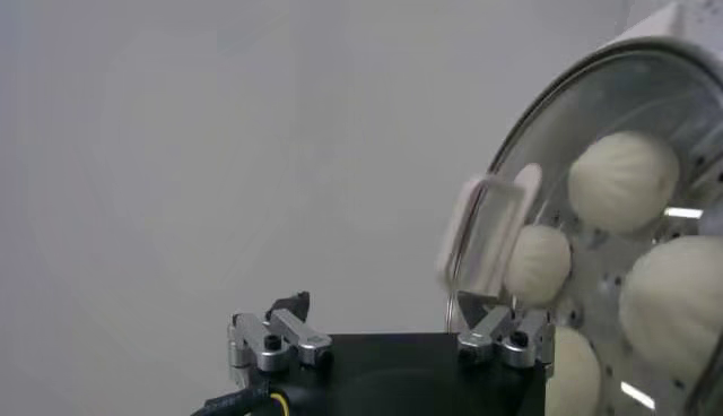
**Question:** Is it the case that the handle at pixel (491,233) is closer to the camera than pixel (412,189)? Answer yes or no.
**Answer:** Yes

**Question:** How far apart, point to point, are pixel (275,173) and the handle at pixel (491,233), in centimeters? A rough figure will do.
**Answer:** The actual distance between pixel (275,173) and the handle at pixel (491,233) is close to 33 cm.

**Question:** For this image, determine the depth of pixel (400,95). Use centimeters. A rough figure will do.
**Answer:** Pixel (400,95) lies at roughly 58 cm from the camera.

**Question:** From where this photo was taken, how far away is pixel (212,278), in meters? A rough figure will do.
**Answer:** The camera is separated from pixel (212,278) by 0.54 m.

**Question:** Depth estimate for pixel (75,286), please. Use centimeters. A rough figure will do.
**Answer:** The range from the camera to pixel (75,286) is 52 cm.

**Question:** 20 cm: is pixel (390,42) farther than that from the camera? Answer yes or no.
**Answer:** Yes

